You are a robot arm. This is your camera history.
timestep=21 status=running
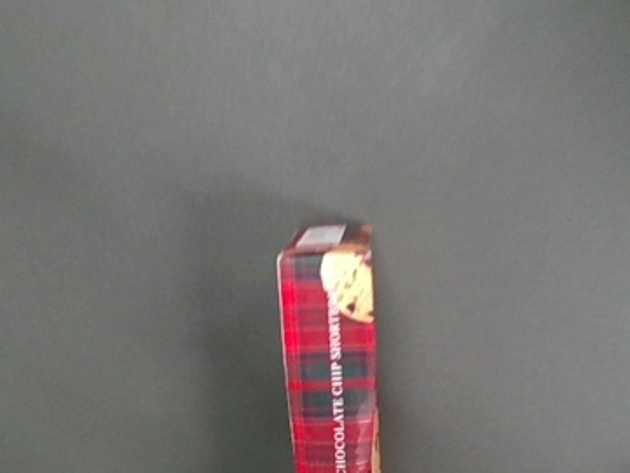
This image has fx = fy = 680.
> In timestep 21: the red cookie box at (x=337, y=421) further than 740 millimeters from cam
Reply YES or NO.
NO
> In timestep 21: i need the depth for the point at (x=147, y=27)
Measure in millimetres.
360
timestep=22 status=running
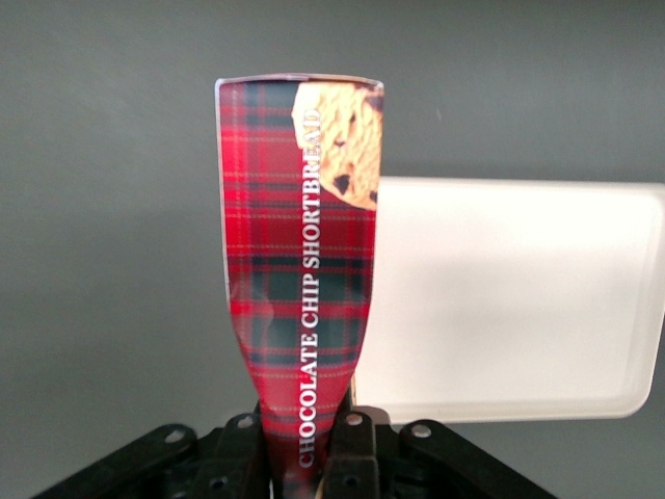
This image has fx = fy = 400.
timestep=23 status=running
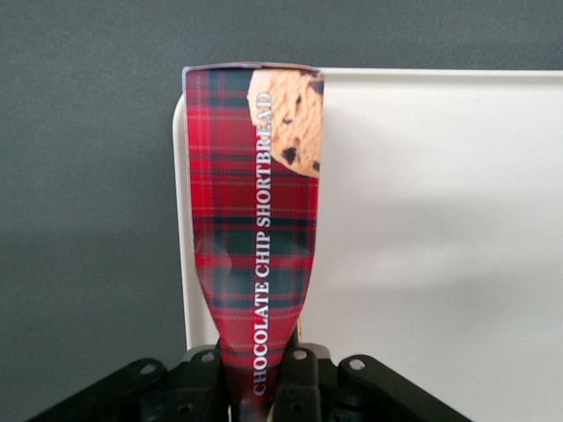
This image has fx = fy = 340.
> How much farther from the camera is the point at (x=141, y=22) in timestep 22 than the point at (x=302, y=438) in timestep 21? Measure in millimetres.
51
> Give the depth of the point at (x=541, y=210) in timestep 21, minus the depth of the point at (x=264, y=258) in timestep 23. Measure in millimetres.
259
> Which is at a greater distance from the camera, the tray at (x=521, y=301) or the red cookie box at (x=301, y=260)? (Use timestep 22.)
tray
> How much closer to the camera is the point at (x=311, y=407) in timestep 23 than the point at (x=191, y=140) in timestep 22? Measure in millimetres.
284
